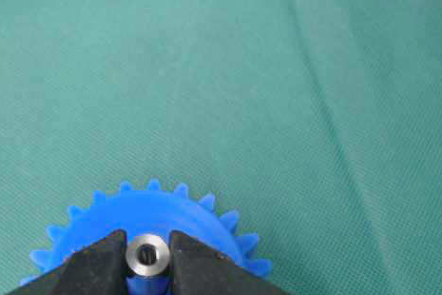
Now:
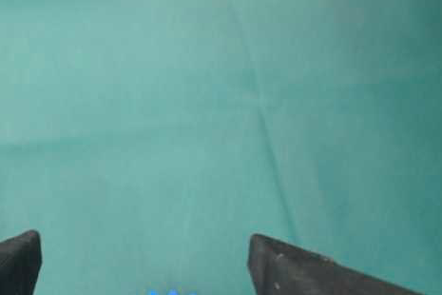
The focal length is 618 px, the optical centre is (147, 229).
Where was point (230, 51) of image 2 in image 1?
out of view
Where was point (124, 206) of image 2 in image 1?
[92, 71]
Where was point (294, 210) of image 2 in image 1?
[321, 71]
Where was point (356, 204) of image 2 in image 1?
[407, 60]
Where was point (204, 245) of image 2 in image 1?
[200, 120]
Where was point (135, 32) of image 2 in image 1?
out of view
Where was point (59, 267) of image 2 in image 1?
[4, 155]
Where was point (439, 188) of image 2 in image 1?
out of view
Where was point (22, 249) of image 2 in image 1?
on the gripper
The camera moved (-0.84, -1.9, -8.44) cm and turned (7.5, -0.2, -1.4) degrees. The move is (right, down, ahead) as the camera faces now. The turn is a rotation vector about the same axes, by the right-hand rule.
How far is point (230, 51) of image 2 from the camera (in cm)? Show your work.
Same point in image 1: out of view, so can't triangulate
Estimated depth ≈ 39.4 cm
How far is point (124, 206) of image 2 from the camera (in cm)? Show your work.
Same point in image 1: (92, 71)
Lens distortion: small
With the camera's turn undone = (92, 71) rotated by (-7.5, 0.2, 1.4) degrees = (98, 154)
Shift in y = 154 − 206 = -52 px
Pixels from centre = 154 − 229 = -75 px
Depth = (focal length × move down − pixels from centre × move ahead) / shift = (618 × (-1.9) − (-75) × (-8.44)) / (-52) = (-1174.2 − 633) / (-52) = -1807.2 / (-52) = 34.8 cm
